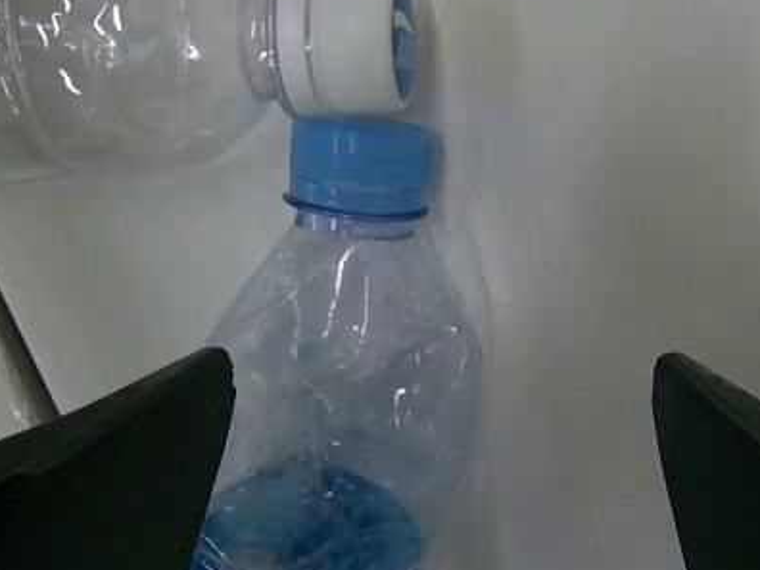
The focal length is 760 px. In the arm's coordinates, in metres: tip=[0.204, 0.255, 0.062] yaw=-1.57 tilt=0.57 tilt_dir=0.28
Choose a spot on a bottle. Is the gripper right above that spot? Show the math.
Bottle: at (39, 25)
Spot straight below the gripper: (481, 283)
Error right in the picture ≈ -0.117 m
Error up in the picture ≈ 0.064 m
Picture right, in the arm's axes = (cos(yaw), sin(yaw)) = (cos(-1.57), sin(-1.57)) = (0.001, -1.000)
Picture up, in the arm's axes = (-sin(yaw), cos(yaw)) = (1.000, 0.001)
Move = error right · picture right + error up · picture up = -0.117 · (0.001, -1.000) + 0.064 · (1.000, 0.001) = (0.064, 0.117) m
Goal = tip + move = (0.204, 0.255) + (0.064, 0.117) = (0.268, 0.372) m
Distance to move = √(0.064² + 0.117²) = 0.133 m
Lined up (within 0.02 m)? 0.133 ≥ 0.02, so no
